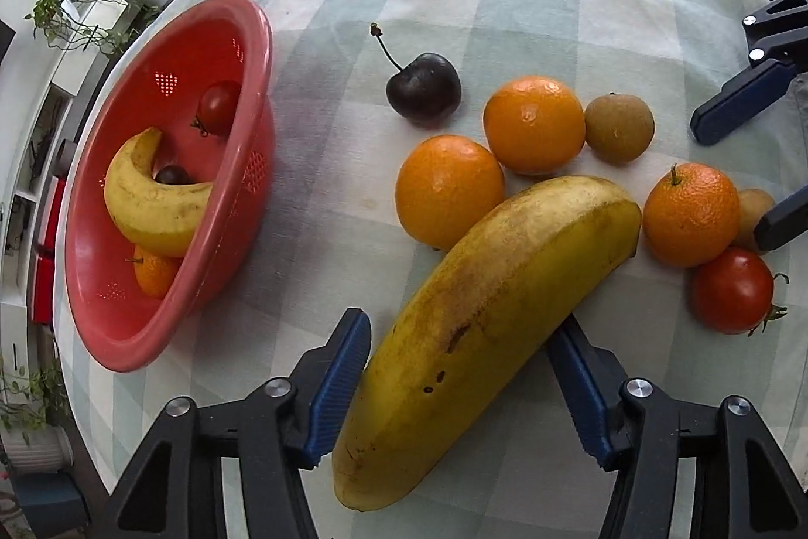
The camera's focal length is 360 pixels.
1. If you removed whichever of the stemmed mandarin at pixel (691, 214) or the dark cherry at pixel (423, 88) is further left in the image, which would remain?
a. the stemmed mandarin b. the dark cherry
a
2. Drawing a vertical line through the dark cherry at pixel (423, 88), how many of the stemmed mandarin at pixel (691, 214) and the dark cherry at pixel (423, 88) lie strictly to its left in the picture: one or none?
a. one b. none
b
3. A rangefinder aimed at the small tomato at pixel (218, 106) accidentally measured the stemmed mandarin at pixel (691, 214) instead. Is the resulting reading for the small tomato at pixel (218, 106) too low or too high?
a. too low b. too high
a
